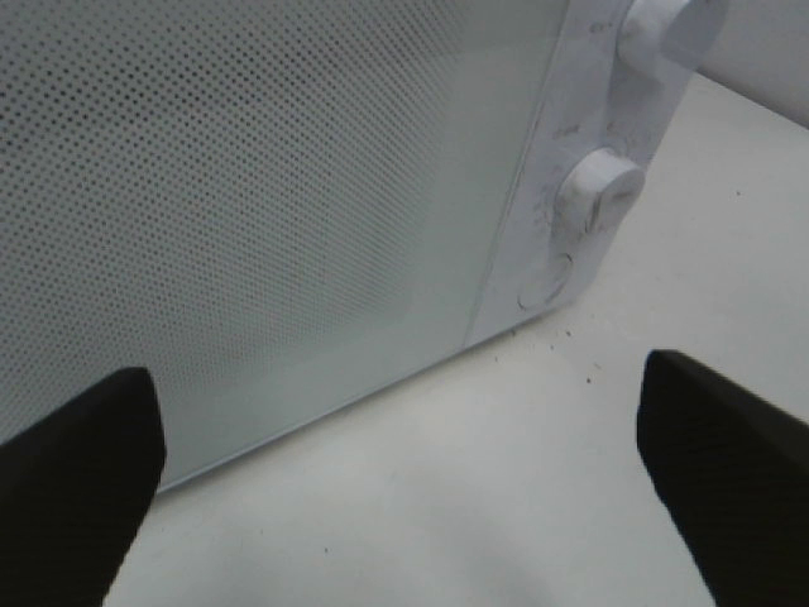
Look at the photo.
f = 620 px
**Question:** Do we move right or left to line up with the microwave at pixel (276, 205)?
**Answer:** Left

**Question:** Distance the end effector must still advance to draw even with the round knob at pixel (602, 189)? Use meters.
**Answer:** 0.152 meters

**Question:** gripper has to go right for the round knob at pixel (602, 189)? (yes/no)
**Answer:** Yes

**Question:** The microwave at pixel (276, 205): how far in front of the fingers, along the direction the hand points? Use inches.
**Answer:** 3.2 inches

